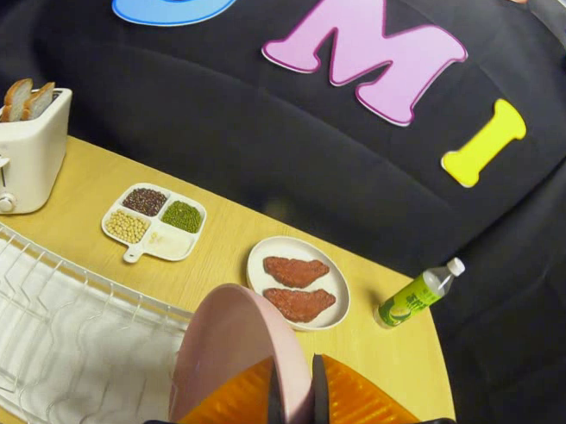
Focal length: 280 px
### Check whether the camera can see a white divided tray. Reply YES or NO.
YES

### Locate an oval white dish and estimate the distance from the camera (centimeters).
column 256, row 269, 44.5cm

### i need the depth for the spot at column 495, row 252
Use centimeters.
72.2cm

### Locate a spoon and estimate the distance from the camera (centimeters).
spoon not found

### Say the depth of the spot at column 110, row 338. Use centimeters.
24.7cm

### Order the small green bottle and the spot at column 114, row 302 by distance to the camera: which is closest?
the spot at column 114, row 302

